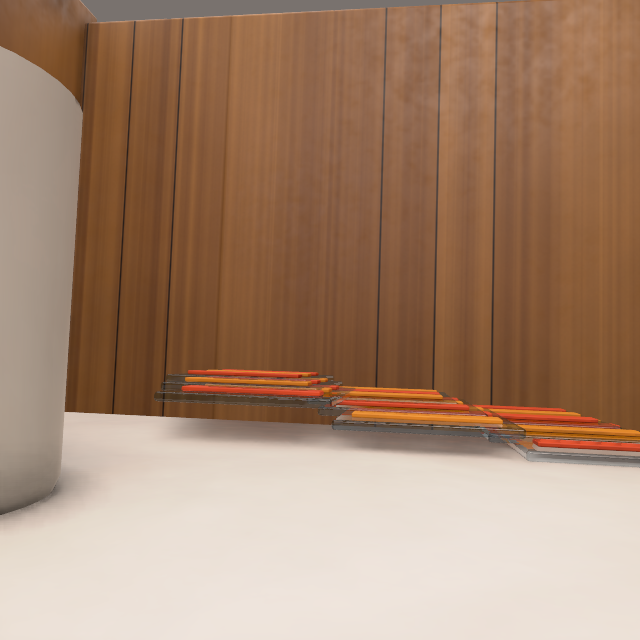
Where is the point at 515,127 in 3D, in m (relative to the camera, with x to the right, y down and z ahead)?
(0.491, -0.483, 1.523)

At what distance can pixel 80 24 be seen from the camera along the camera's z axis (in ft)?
5.558

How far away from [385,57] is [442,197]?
0.403 meters

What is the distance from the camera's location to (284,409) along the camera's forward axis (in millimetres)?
1555

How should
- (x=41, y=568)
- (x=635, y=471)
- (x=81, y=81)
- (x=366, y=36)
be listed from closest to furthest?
(x=41, y=568) → (x=635, y=471) → (x=366, y=36) → (x=81, y=81)

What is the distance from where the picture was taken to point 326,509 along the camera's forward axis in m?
0.426

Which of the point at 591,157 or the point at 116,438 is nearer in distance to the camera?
the point at 116,438

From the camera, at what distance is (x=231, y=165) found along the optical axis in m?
1.623

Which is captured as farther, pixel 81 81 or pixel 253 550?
pixel 81 81

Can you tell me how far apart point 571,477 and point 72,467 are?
0.468 metres

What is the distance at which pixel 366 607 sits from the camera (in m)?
0.257

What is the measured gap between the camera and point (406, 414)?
2.440 ft

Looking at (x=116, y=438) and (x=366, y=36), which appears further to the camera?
(x=366, y=36)

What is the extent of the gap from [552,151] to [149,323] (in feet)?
3.690

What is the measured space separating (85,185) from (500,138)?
1.117 meters

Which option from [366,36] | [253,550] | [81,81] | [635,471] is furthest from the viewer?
[81,81]

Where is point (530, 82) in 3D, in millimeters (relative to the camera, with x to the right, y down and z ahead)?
(529, -597, 1525)

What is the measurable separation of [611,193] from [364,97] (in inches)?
26.07

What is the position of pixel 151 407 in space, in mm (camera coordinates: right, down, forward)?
(-446, 232, 1607)

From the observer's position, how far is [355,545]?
1.129ft

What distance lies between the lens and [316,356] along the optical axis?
61.15 inches

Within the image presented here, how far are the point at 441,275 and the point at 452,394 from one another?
0.297 m

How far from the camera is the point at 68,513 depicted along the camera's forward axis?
39.2cm
